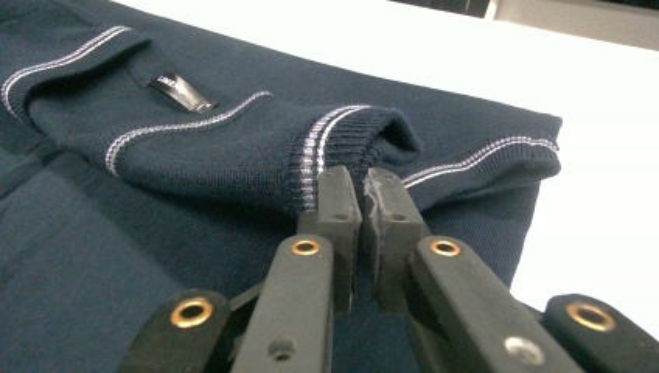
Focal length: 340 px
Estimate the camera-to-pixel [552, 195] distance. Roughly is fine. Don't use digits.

twenty centimetres

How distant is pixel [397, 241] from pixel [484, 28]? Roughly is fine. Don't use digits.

thirty-eight centimetres

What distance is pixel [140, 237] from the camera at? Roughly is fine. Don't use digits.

eighteen centimetres

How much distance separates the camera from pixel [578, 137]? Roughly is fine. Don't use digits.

twenty-four centimetres

